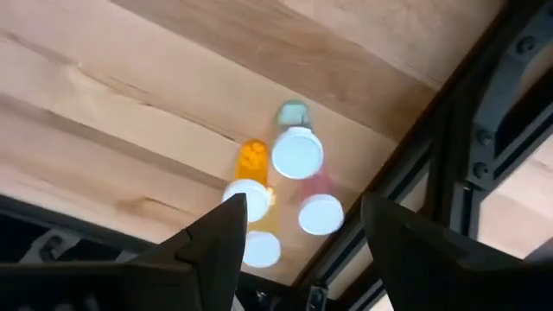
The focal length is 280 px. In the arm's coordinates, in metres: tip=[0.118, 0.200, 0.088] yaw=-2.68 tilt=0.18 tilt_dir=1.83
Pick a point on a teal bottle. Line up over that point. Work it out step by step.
Teal bottle: pixel (293, 117)
Spot straight below the gripper: (306, 146)
Gap right in the picture: about -0.007 m
Gap up in the picture: about -0.007 m (measured parallel to the ground, though from here the point appears above the landing spot)
Picture right, in the arm's axes = (cos(yaw), sin(yaw)) = (cos(-2.68), sin(-2.68)) = (-0.895, -0.445)
Picture up, in the arm's axes = (-sin(yaw), cos(yaw)) = (0.445, -0.895)
Move = gap right * picture right + gap up * picture up = -0.007 * (-0.895, -0.445) + (-0.007) * (0.445, -0.895) = (0.003, 0.009) m
Goal = tip + move = (0.118, 0.200) + (0.003, 0.009) = (0.121, 0.209) m
Distance to move = sqrt(0.003^2 + 0.009^2) = 0.009 m
Already lined up (within 0.02 m)? 0.009 < 0.02, so yes
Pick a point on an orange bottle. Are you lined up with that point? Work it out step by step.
Orange bottle: pixel (251, 159)
Spot straight below the gripper: (306, 146)
Gap right in the picture: about -0.036 m
Gap up in the picture: about -0.037 m
Picture right, in the arm's axes = (cos(yaw), sin(yaw)) = (cos(-2.68), sin(-2.68)) = (-0.895, -0.445)
Picture up, in the arm's axes = (-sin(yaw), cos(yaw)) = (0.445, -0.895)
Move = gap right * picture right + gap up * picture up = -0.036 * (-0.895, -0.445) + (-0.037) * (0.445, -0.895) = (0.016, 0.049) m
Goal = tip + move = (0.118, 0.200) + (0.016, 0.049) = (0.134, 0.249) m
Distance to move = sqrt(0.016^2 + 0.049^2) = 0.052 m
Lined up (within 0.02 m)? 0.052 >= 0.02, so no
